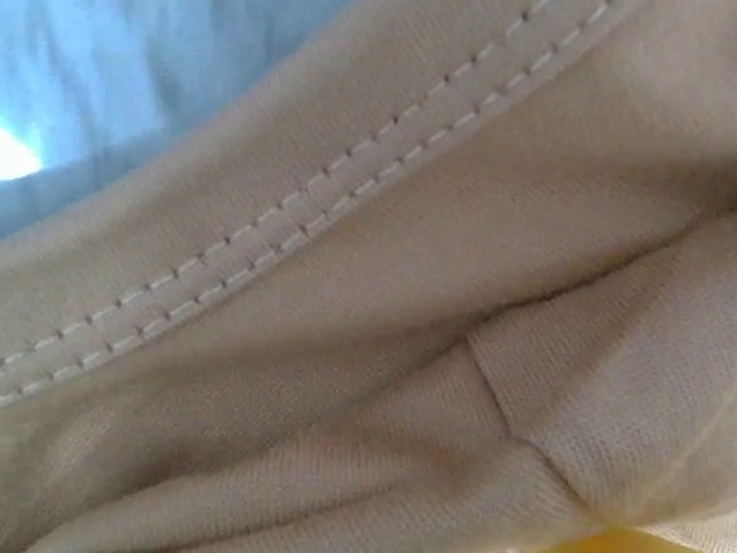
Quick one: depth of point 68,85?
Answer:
I'd estimate 6.1 centimetres.
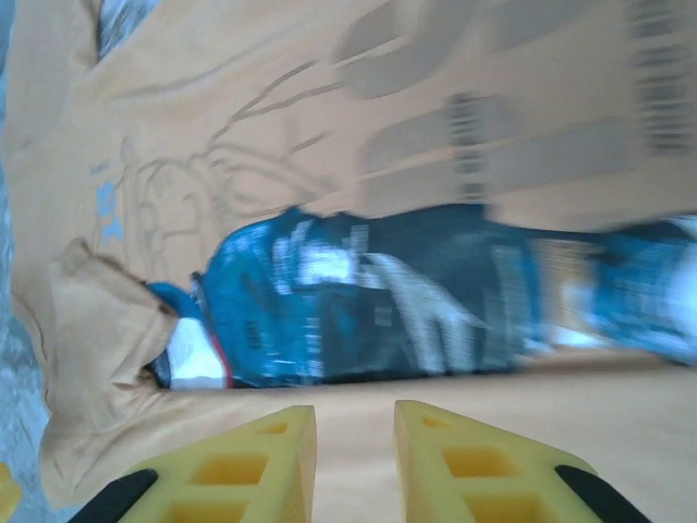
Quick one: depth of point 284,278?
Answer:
I'd estimate 21.7 centimetres.
